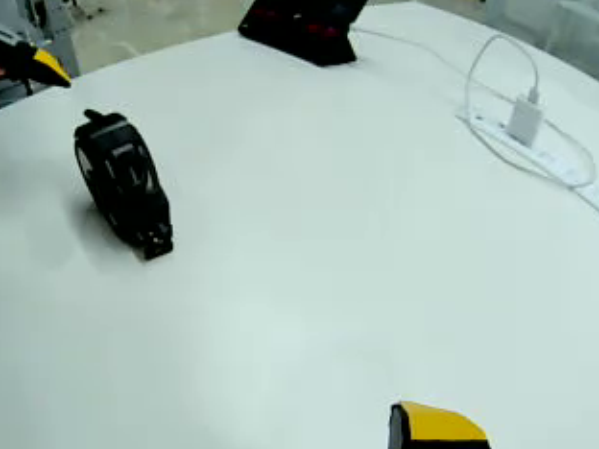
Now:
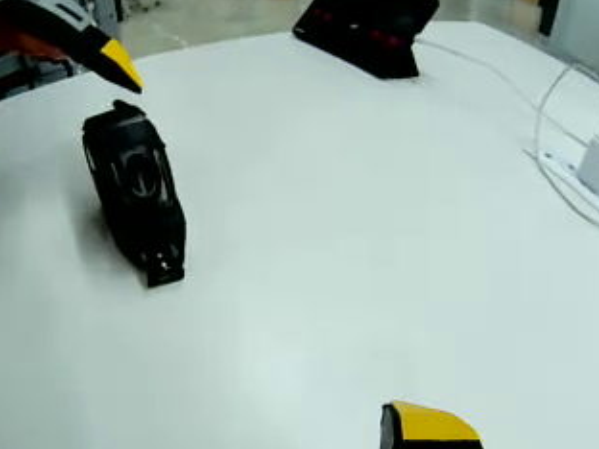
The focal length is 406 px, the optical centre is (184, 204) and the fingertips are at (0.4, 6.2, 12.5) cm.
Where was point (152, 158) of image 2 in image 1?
[138, 153]
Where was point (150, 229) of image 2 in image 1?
[141, 212]
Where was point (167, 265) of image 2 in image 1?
[159, 240]
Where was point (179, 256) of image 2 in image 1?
[168, 232]
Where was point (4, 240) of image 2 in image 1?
[11, 240]
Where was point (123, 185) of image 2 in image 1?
[117, 177]
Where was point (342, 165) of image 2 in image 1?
[294, 146]
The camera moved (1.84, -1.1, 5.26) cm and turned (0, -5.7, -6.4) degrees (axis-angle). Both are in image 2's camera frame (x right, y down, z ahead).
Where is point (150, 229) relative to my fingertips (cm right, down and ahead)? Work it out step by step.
Match in image 1: (141, 212)
Lens distortion: small
Corrected for the turn = (141, 212) rotated by (0, 5.7, 6.4) degrees = (181, 209)
Parallax in x = 181 - 150 = 31 px
Pixels from centre = 181 - 184 = -3 px
Depth = (focal length × move right - pixels from centre × move ahead) / parallax = (406 × 1.84 - (-3) × 5.26) / 31 = (747.04 - (-15.78)) / 31 = 762.82 / 31 = 24.6 cm
Right of the camera = (x - centre x) × depth / focal length = (150 - 184) × 24.6 / 406 = -2.1 cm
Down from the camera = (y - centre y) × depth / focal length = (229 - 204) × 24.6 / 406 = 1.5 cm
Offset = (right, down, depth) - fingertips = (-2.1, 1.5, 24.6) - (0.4, 6.2, 12.5) = (-2.5, -4.7, 12.1) cm
Would the fingertips close on that exact spot? no
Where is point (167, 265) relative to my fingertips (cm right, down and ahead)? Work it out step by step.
Match in image 1: (159, 240)
Lens distortion: small
Corrected for the turn = (159, 240) rotated by (0, 5.7, 6.4) degrees = (195, 239)
Parallax in x = 195 - 167 = 28 px
Pixels from centre = 195 - 184 = 11 px
Depth = (focal length × move right - pixels from centre × move ahead) / parallax = (406 × 1.84 - 11 × 5.26) / 28 = (747.04 - 57.86) / 28 = 689.18 / 28 = 24.6 cm
Right of the camera = (x - centre x) × depth / focal length = (167 - 184) × 24.6 / 406 = -1.0 cm
Down from the camera = (y - centre y) × depth / focal length = (265 - 204) × 24.6 / 406 = 3.7 cm
Offset = (right, down, depth) - fingertips = (-1.0, 3.7, 24.6) - (0.4, 6.2, 12.5) = (-1.4, -2.5, 12.1) cm
Would the fingertips close on that exact spot? no
